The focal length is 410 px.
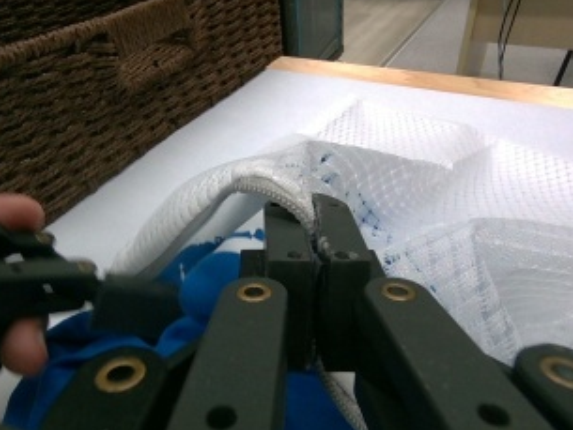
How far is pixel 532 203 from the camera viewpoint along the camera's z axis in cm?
26.2

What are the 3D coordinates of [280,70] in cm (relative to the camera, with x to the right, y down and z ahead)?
(-0.7, -16.3, 46.0)

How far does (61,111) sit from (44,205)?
0.219 feet

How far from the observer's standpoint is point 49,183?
0.284m

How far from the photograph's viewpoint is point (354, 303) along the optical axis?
0.259 feet

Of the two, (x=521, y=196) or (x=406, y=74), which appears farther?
(x=406, y=74)

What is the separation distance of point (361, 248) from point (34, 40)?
0.258m

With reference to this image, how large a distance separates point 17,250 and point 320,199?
11.3 centimetres

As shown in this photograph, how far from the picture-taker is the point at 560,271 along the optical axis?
0.209 metres

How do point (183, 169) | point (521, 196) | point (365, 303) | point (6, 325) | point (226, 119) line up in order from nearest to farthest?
point (365, 303) < point (6, 325) < point (521, 196) < point (183, 169) < point (226, 119)

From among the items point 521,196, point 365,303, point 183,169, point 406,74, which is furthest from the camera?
point 406,74

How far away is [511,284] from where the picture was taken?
0.673ft

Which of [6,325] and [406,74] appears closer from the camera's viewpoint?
[6,325]

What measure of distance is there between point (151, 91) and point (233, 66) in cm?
10.9

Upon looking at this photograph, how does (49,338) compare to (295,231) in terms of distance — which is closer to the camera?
(295,231)

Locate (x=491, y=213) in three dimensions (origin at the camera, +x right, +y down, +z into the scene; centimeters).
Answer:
(12.7, -0.1, 25.6)

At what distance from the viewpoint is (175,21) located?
332 millimetres

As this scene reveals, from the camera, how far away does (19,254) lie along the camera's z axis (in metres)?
0.146

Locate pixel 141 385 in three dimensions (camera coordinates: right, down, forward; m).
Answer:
(-0.020, 0.024, 0.056)

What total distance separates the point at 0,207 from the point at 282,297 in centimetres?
14.1

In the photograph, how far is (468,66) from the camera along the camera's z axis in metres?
1.448

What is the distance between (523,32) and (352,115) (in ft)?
3.910

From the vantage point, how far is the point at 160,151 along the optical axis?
13.95 inches
